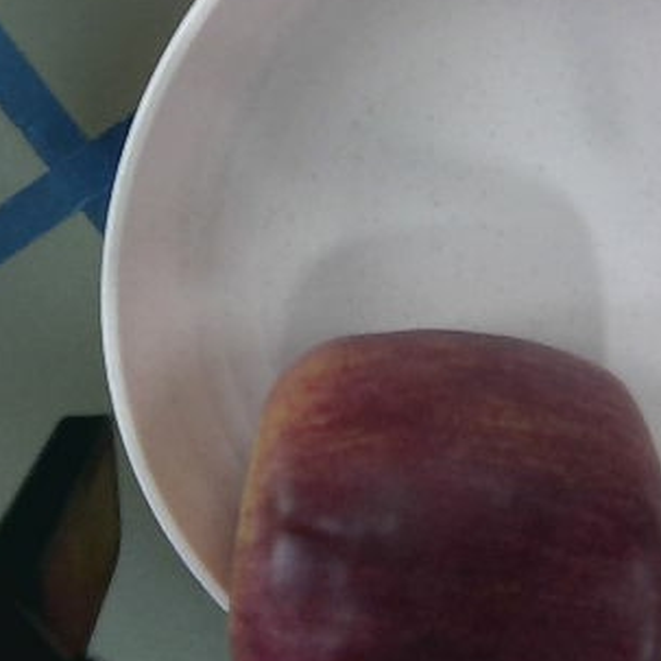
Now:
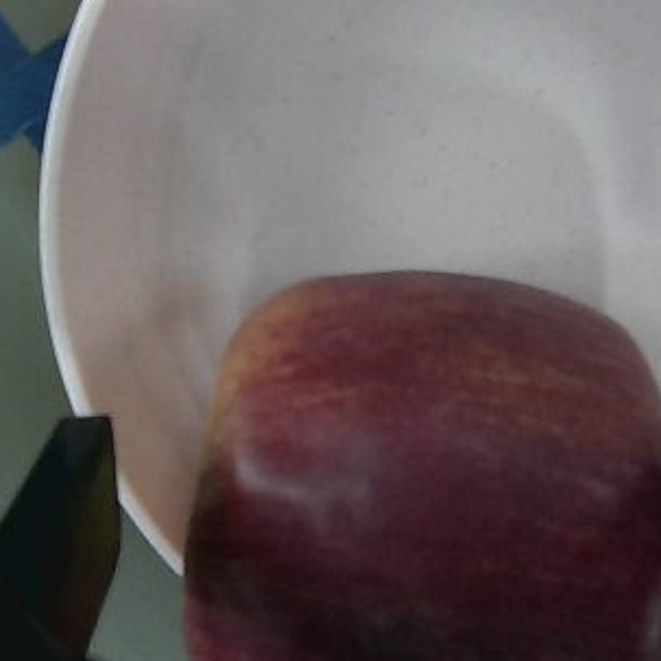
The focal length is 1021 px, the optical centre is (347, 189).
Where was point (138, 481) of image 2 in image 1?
[183, 518]
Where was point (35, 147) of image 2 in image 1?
[93, 221]
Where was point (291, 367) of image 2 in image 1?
[325, 417]
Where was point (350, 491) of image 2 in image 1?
[379, 526]
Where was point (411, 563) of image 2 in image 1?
[433, 588]
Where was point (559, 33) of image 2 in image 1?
[558, 115]
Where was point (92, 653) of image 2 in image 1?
on the gripper
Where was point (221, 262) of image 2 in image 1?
[258, 323]
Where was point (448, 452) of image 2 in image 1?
[464, 490]
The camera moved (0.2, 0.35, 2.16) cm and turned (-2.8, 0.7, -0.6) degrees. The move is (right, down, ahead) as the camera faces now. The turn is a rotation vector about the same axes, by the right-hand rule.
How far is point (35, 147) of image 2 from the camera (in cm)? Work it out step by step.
Same point in image 1: (93, 221)
Lens distortion: small
Without the rotation = (93, 221) rotated by (2.8, -0.7, 0.6) degrees = (80, 168)
Parallax in x = 80 - 35 = 45 px
Pixels from centre = 80 - 347 = -267 px
Depth = (focal length · move right - pixels from centre · move ahead) / parallax = (1021 · 0.2 - (-267) · 2.16) / 45 = (204.2 - (-576.72)) / 45 = 780.92 / 45 = 17.4 cm
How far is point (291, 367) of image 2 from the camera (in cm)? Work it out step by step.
Same point in image 1: (325, 417)
Lens distortion: small
Without the rotation = (325, 417) rotated by (2.8, -0.7, 0.6) degrees = (311, 365)
Parallax in x = 311 - 291 = 20 px
Pixels from centre = 311 - 347 = -36 px
Depth = (focal length · move right - pixels from centre · move ahead) / parallax = (1021 · 0.2 - (-36) · 2.16) / 20 = (204.2 - (-77.76)) / 20 = 281.96 / 20 = 14.1 cm
